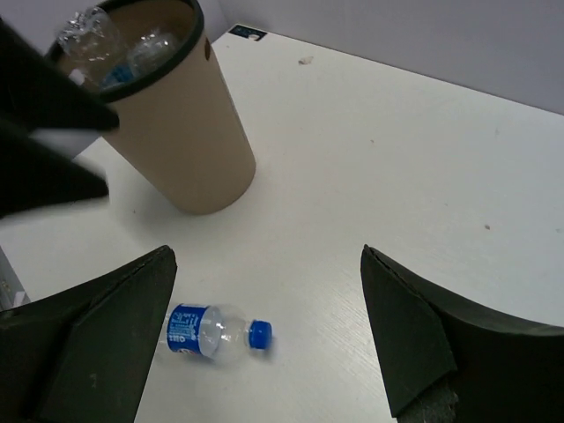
How far must the arm move sideways so the gripper is aligned with the small blue sticker at [182, 330], in millimeters? 105 mm to the left, more or less.
On which side, left or right, of the fingers is the plastic bottle at [216, 332]? Left!
Project the fingertip-to-small blue sticker at [182, 330] vector onto the approach axis: how long is it, in millimeters? Approximately 61 mm.
What's the approach-axis offset to the plastic bottle at [216, 332] from the fingertips, in millimeters? About 63 mm.
